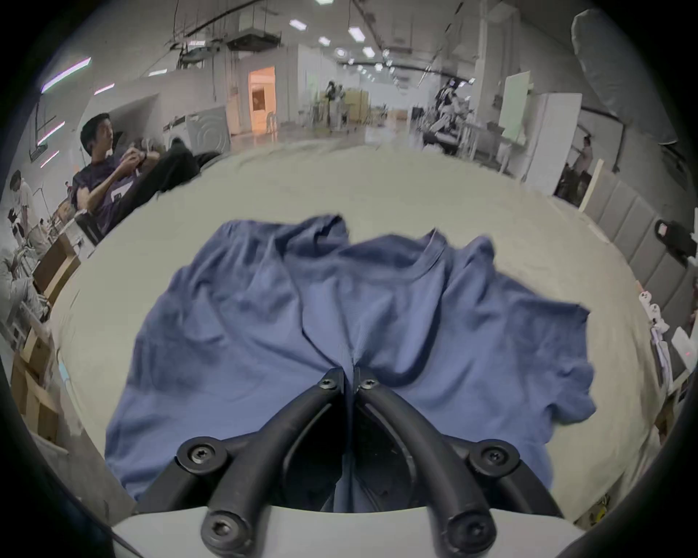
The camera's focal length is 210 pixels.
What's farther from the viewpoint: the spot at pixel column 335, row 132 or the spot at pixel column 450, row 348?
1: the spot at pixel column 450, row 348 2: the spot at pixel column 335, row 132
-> 2
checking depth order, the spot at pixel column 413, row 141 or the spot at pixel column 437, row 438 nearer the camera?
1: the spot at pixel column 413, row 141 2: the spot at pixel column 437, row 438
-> 2
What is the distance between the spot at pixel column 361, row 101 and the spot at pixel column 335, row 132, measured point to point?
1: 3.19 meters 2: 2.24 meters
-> 2
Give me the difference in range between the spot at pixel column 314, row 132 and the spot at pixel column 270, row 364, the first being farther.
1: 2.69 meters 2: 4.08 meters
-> 2
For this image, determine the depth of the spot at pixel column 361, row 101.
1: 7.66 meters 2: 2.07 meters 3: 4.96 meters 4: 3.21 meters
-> 3
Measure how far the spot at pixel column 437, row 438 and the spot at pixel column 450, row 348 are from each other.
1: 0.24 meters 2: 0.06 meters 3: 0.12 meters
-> 3
